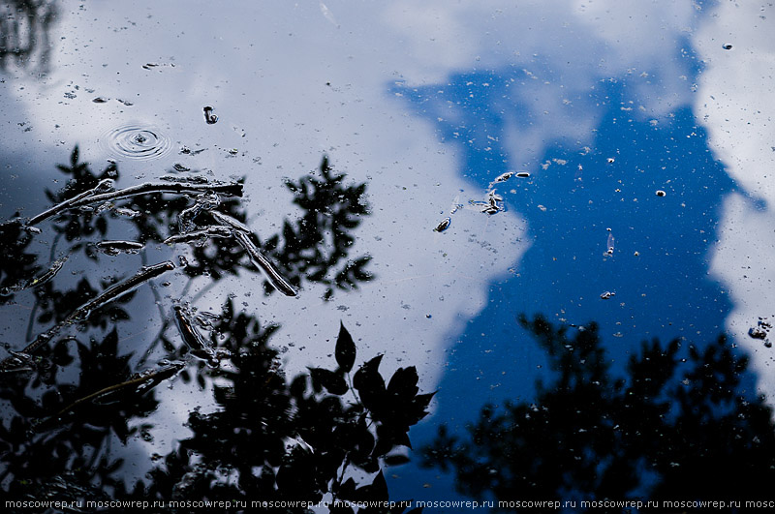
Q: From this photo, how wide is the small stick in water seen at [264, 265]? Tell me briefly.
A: Maybe 10 millimeters.
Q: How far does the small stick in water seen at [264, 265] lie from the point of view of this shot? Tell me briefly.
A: It's roughly 877 millimeters from the lens.
